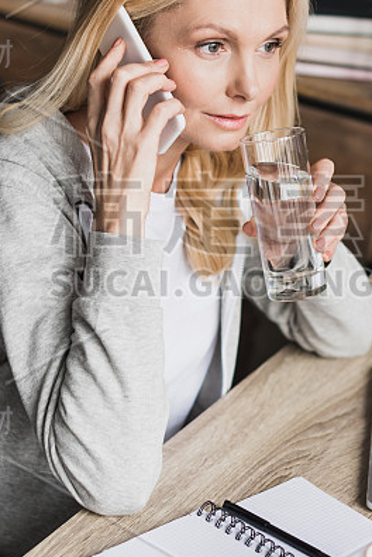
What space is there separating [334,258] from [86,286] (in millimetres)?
474

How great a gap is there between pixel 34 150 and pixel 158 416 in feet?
1.06

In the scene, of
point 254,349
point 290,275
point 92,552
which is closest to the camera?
point 92,552

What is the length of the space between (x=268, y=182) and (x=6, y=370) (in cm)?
36

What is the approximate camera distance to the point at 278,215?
54.1 inches

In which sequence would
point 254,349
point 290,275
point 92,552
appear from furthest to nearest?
point 254,349
point 290,275
point 92,552

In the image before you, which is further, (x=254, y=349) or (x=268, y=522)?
(x=254, y=349)

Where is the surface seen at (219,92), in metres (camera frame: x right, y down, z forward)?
(0.04, -0.21, 1.39)

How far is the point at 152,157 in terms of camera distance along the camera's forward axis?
4.26 ft

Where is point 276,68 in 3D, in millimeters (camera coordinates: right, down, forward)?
(106, -245, 1450)

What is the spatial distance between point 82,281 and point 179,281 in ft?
0.88

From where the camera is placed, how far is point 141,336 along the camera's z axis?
4.12 ft

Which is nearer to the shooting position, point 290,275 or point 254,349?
point 290,275

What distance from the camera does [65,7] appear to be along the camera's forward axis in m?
2.33

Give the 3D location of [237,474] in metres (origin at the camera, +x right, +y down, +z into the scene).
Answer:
(0.05, 0.21, 1.33)

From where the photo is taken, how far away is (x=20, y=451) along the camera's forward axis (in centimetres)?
137

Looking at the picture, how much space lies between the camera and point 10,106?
1.40m

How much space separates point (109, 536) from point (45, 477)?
7.6 inches

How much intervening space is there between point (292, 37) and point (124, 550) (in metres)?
0.67

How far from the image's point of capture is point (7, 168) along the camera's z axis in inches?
52.3

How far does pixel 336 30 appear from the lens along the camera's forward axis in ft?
6.89

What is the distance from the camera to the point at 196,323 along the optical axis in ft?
5.20

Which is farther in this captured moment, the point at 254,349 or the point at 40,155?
the point at 254,349
